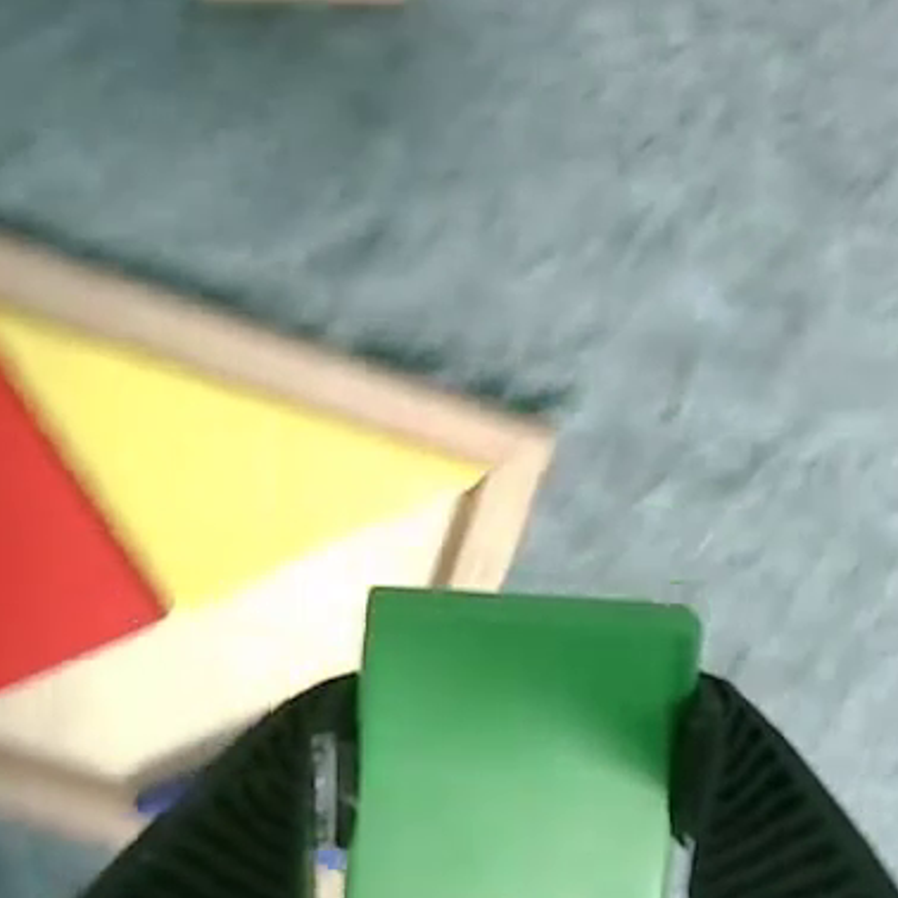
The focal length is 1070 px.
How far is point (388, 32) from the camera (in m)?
0.19
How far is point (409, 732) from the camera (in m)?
0.12
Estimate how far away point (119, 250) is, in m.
0.20
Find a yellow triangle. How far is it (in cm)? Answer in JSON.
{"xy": [219, 483], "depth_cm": 20.8}
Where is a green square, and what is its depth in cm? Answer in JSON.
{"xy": [514, 711], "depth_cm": 11.8}
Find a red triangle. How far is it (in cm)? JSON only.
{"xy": [24, 580], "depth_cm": 21.5}
